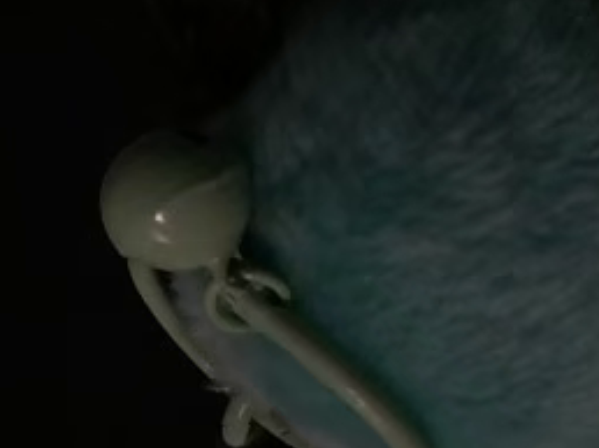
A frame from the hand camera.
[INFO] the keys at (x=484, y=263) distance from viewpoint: 85mm
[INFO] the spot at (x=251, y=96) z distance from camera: 88mm
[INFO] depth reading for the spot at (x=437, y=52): 80mm
